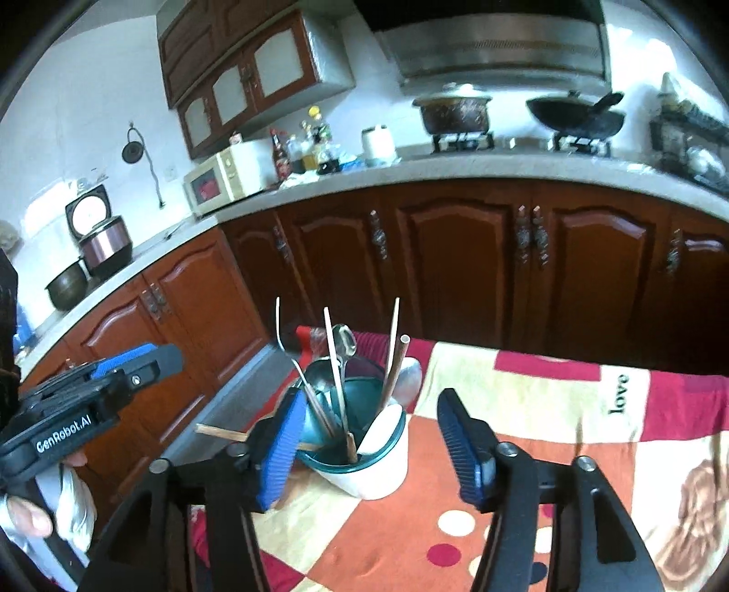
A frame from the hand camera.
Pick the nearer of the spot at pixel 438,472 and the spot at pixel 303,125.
The spot at pixel 438,472 is in front.
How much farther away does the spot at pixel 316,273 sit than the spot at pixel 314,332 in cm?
The spot at pixel 316,273 is farther by 46.3 centimetres.
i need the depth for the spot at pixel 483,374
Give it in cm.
It's roughly 35.6 centimetres from the lens.
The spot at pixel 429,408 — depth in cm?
Close to 37.5 centimetres.
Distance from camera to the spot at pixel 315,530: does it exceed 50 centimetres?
nope
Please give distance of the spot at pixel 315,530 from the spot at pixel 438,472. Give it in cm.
Just about 16.5 centimetres.
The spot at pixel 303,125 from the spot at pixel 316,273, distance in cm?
Close to 63.9 centimetres.
